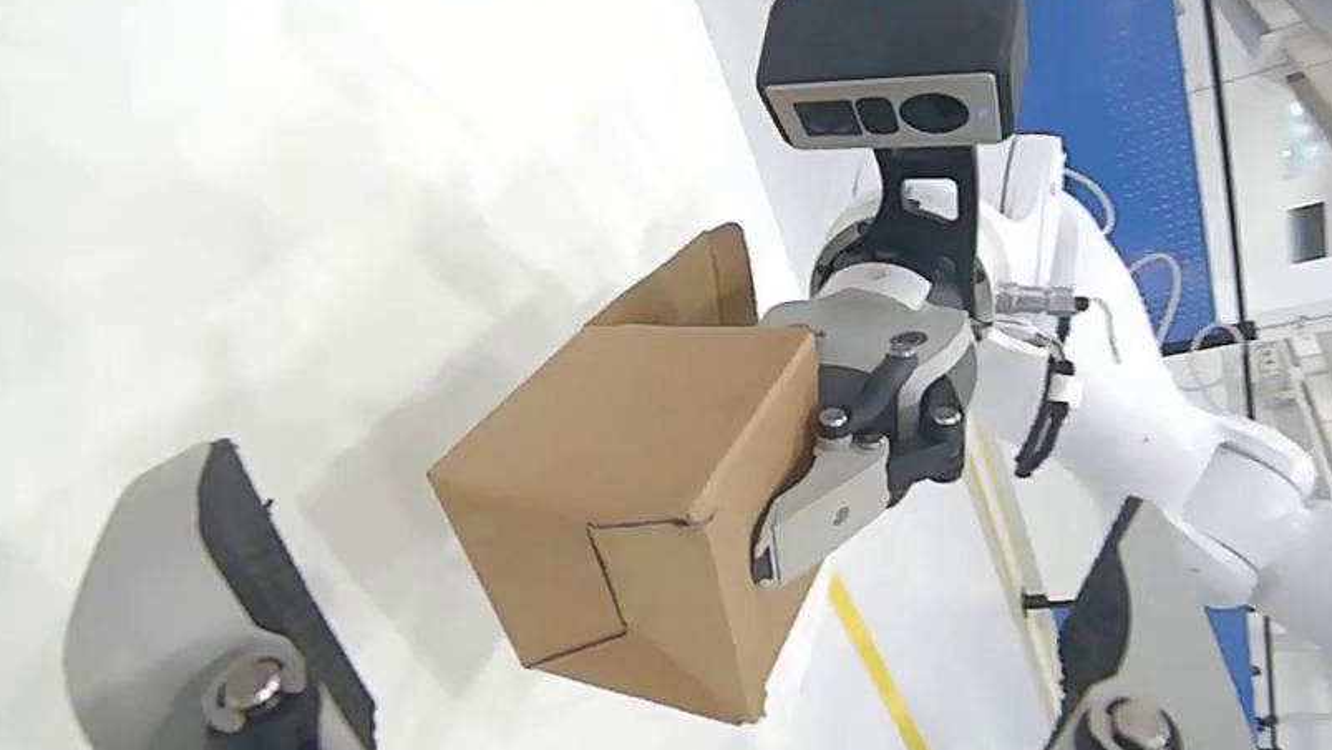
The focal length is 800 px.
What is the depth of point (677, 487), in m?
0.180
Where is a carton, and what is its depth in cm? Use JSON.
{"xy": [626, 480], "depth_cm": 18.6}
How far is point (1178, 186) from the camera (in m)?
2.667
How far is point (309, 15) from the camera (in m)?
0.272
